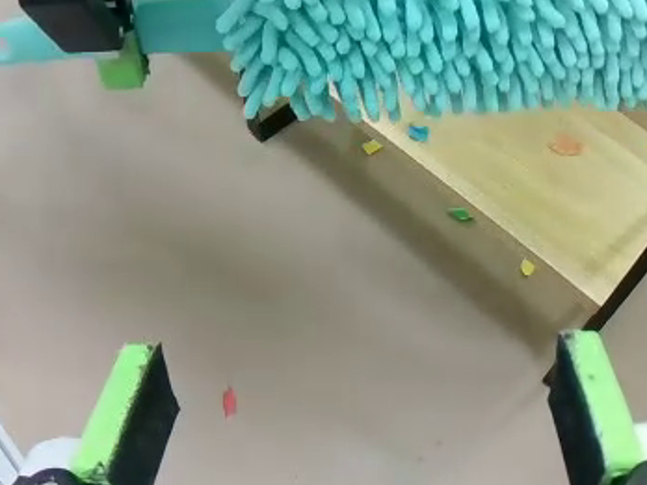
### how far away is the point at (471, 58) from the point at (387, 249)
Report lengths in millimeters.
Roughly 382 mm

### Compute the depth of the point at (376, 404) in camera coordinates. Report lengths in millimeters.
Roughly 589 mm

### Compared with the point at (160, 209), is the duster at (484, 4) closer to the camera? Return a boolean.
True

